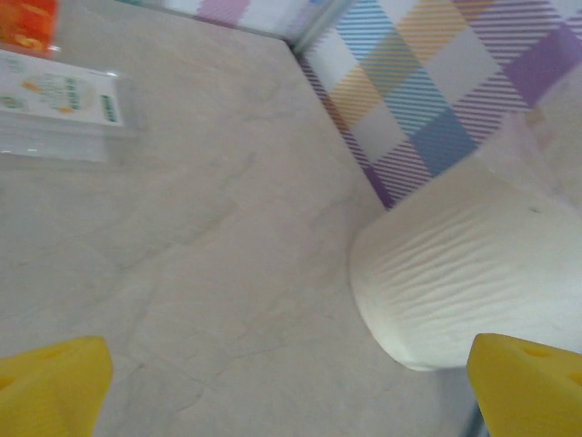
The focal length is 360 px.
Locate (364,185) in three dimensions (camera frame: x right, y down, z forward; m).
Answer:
(0.137, -0.060, 0.626)

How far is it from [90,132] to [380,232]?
1.130ft

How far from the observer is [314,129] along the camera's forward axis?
0.61m

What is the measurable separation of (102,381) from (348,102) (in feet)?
2.32

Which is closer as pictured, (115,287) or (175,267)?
(115,287)

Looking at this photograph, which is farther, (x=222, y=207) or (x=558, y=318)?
(x=222, y=207)

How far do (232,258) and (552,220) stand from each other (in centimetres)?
29.3

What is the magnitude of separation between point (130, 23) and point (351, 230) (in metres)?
0.41

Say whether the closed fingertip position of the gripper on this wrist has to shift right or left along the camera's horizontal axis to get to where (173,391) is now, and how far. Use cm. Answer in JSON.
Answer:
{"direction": "left", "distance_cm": 9.0}

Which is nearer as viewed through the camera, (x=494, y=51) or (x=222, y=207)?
(x=222, y=207)

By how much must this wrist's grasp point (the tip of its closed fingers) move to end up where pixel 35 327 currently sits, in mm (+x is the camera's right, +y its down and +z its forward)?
(-176, 40, 153)

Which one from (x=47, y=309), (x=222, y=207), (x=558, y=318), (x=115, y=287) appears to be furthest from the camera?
(x=222, y=207)

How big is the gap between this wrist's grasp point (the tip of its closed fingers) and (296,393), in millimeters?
289

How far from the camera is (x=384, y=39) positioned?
64.3 centimetres

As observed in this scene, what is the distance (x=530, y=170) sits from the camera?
0.31m

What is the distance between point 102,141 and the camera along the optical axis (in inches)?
13.62

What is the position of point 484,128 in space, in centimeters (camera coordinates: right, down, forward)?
(32.1, -14.7, 57.2)

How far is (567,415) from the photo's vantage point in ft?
0.21

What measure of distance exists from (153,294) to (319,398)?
0.645 feet

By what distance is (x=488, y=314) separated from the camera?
34.8 cm

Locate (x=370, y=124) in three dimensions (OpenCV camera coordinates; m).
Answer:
(0.165, -0.186, 0.696)

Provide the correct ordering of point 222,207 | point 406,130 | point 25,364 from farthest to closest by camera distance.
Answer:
point 406,130 → point 222,207 → point 25,364

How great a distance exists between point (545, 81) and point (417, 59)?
0.20m

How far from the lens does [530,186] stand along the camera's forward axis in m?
0.30

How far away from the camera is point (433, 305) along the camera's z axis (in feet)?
1.26

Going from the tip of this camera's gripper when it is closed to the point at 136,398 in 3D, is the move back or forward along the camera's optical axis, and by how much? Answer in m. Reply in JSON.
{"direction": "forward", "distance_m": 0.171}

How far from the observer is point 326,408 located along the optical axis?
1.182ft
